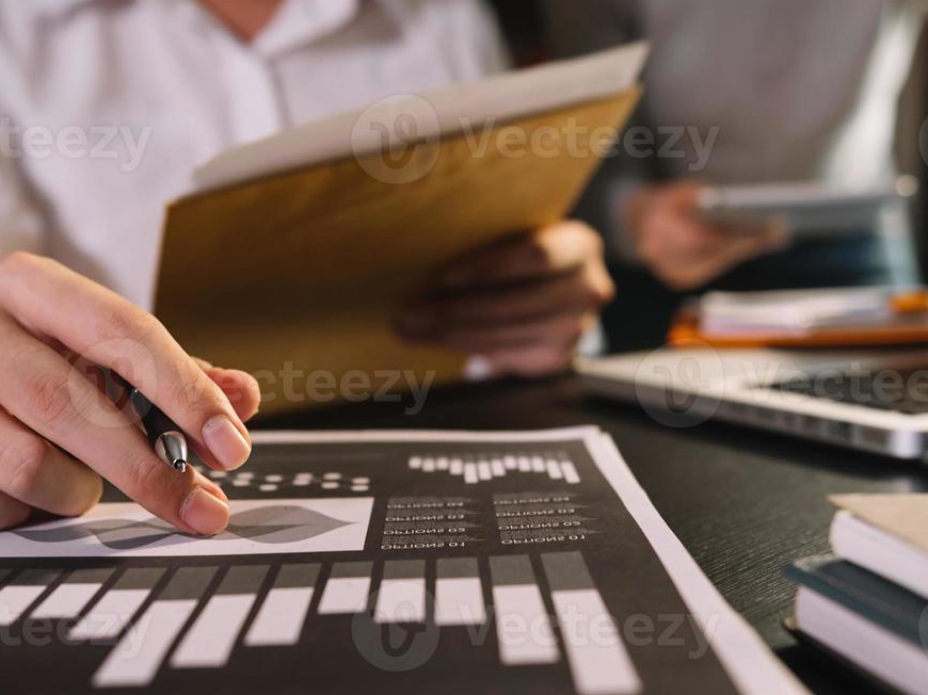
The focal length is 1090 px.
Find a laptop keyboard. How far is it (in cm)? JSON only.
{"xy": [922, 381], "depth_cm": 48.5}
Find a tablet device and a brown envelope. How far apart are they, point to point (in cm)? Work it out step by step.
Tablet device: at (803, 206), depth ~ 68.0 cm
Brown envelope: at (363, 253), depth ~ 50.7 cm
Offset in the image plane ~ 26.5 cm
Depth offset = 68.0 - 50.7 = 17.3 cm
Total distance = sqrt(offset in the image plane**2 + depth offset**2) = sqrt(26.5**2 + 17.3**2) = 31.6 cm
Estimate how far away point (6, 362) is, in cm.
32.5
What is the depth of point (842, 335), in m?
0.60
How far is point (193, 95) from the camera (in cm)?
78.6
